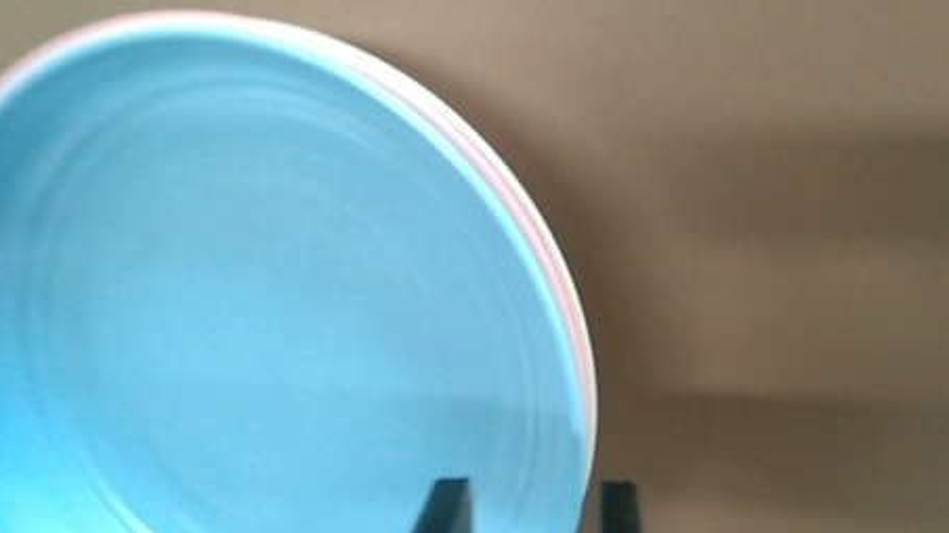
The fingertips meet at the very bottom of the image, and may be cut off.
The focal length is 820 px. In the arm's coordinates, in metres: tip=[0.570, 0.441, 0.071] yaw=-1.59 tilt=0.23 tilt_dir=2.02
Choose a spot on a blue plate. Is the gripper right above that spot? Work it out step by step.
Blue plate: pixel (232, 357)
Where the gripper would land: (578, 442)
Gap right in the image ≈ -0.104 m
Gap up in the image ≈ 0.010 m
Image right, in the arm's axes = (cos(yaw), sin(yaw)) = (cos(-1.59), sin(-1.59)) = (-0.019, -1.000)
Image up, in the arm's axes = (-sin(yaw), cos(yaw)) = (1.000, -0.019)
Move = gap right × image right + gap up × image up = -0.104 × (-0.019, -1.000) + 0.010 × (1.000, -0.019) = (0.012, 0.104) m
Target = tip + move = (0.570, 0.441) + (0.012, 0.104) = (0.582, 0.545) m
Length of the move = √(0.012² + 0.104²) = 0.105 m
Lined up (within 0.02 m)? 0.105 ≥ 0.02, so no
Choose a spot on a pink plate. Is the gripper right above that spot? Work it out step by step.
Pink plate: pixel (572, 328)
Where the gripper would land: (578, 442)
Gap right in the image ≈ -0.001 m
Gap up in the image ≈ 0.031 m
Image right, in the arm's axes = (cos(yaw), sin(yaw)) = (cos(-1.59), sin(-1.59)) = (-0.019, -1.000)
Image up, in the arm's axes = (-sin(yaw), cos(yaw)) = (1.000, -0.019)
Move = gap right × image right + gap up × image up = -0.001 × (-0.019, -1.000) + 0.031 × (1.000, -0.019) = (0.031, 0.000) m
Target = tip + move = (0.570, 0.441) + (0.031, 0.000) = (0.601, 0.441) m
Length of the move = √(0.031² + 0.000²) = 0.031 m
Lined up (within 0.02 m)? 0.031 ≥ 0.02, so no
